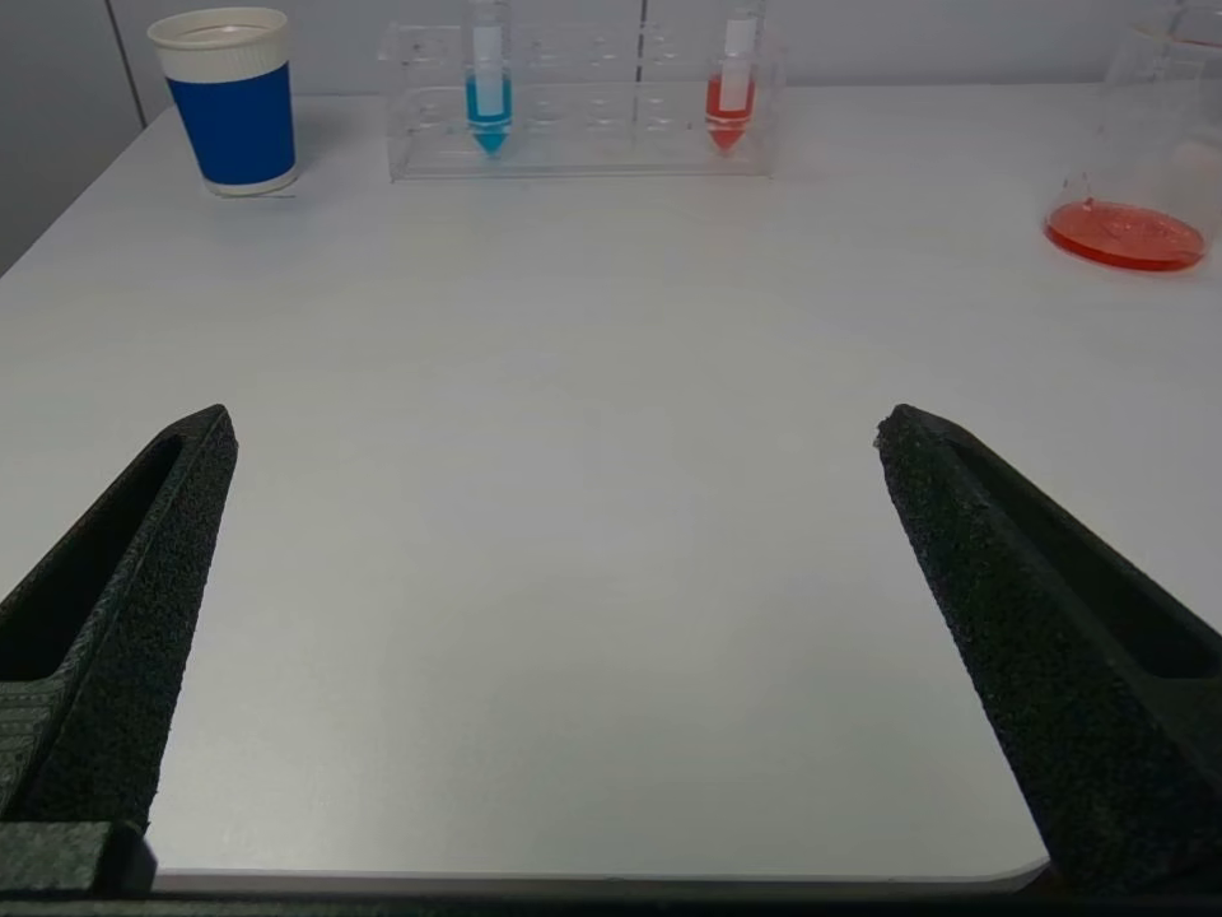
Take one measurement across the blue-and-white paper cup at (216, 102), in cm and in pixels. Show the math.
Actual size ≈ 6.6 cm
Edge pixels: (177, 105), (291, 98)
Apparent size = sqrt((291 - 177)^2 + (105 - 98)^2) = 114 px
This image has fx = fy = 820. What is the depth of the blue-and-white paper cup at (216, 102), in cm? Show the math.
Depth = focal length * actual size / apparent size = 820 * 6.6 / 114 = 47.5 cm
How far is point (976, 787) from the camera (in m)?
0.213
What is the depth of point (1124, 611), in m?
0.082
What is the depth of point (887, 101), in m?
0.607
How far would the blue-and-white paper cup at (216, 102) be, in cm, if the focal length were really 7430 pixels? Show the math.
Depth = focal length * actual size / apparent size = 7430 * 6.6 / 114 = 430.2 cm
